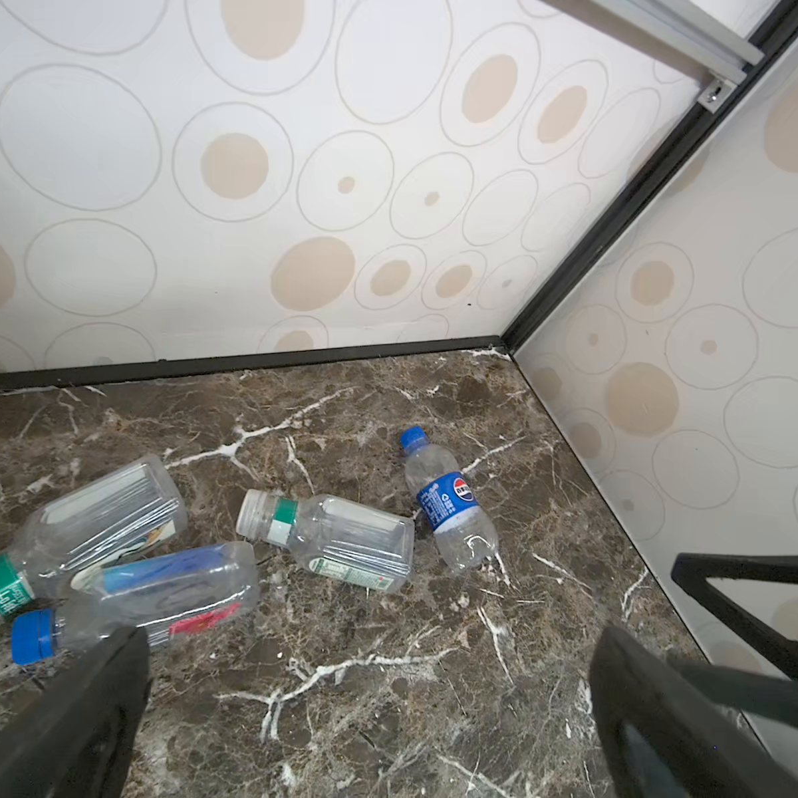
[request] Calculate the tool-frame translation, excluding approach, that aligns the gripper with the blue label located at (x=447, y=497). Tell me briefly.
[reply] It's 88 mm right and 212 mm down.
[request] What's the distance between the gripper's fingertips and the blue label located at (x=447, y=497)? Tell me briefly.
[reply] 394 mm away.
